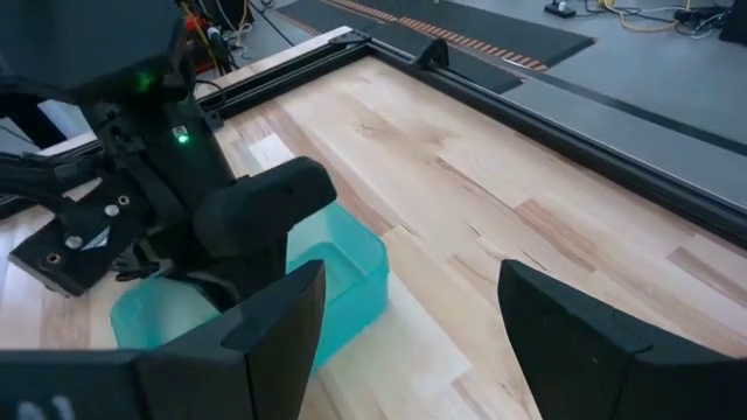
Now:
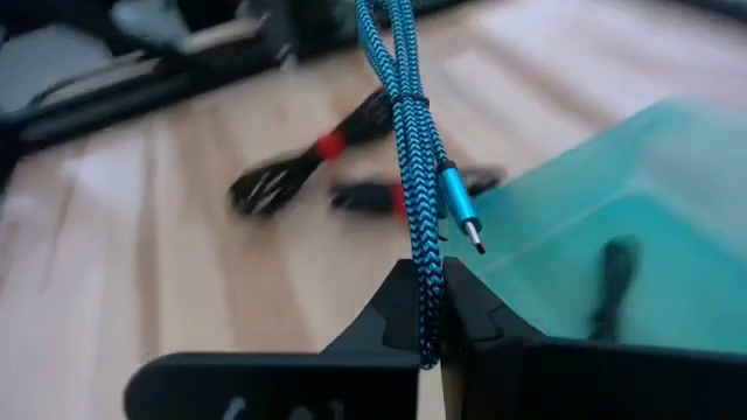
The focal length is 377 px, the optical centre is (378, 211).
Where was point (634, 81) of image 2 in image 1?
[373, 149]
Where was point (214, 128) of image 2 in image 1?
hidden
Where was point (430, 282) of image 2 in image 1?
on the gripper
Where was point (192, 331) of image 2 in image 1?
hidden
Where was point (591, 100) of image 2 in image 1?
[339, 168]
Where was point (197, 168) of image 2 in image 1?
hidden
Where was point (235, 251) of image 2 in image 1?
[58, 316]
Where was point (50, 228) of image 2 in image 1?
out of view
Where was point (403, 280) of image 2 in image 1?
on the gripper
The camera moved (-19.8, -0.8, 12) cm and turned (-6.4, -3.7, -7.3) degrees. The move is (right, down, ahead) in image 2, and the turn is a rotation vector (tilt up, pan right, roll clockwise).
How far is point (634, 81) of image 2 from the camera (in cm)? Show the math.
Same point in image 1: (373, 149)
Lens distortion: small
Corrected for the turn = (373, 149) rotated by (6.4, 3.7, 7.3) degrees = (408, 106)
Parallax in x = 408 - 634 = -226 px
Pixels from centre = 408 - 378 = 30 px
Depth = (focal length * move right - pixels from centre * move ahead) / parallax = (377 * (-19.8) - 30 * 12) / (-226) = (-7464.6 - 360) / (-226) = -7824.6 / (-226) = 34.6 cm
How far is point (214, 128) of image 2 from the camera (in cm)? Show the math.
Same point in image 1: hidden, so can't triangulate
Depth ≈ 39.0 cm
